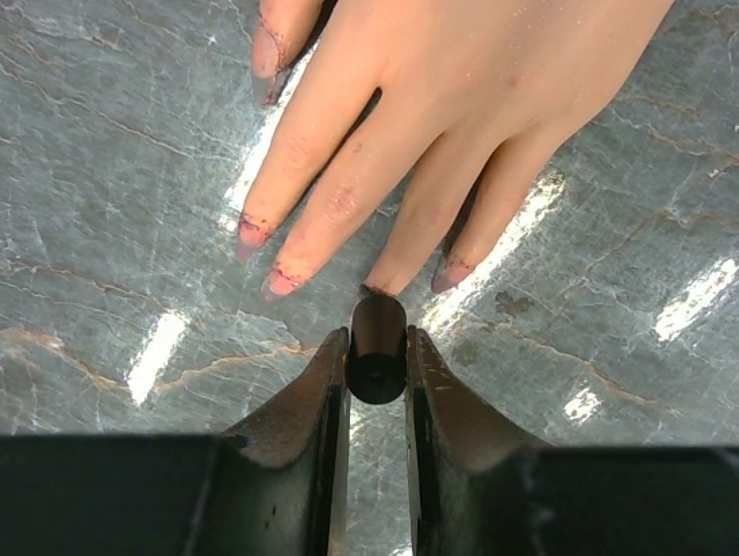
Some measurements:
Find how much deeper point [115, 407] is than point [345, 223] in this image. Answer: About 0.072 m further away.
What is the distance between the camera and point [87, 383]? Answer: I'd say 0.219 m.
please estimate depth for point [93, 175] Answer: Somewhere near 0.179 m.
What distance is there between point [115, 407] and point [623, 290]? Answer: About 0.206 m, straight-line.
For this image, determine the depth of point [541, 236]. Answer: It's about 0.174 m away.
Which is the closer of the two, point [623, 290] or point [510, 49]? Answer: It's point [510, 49].
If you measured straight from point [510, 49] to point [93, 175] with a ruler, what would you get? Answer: Straight line: 0.140 m.
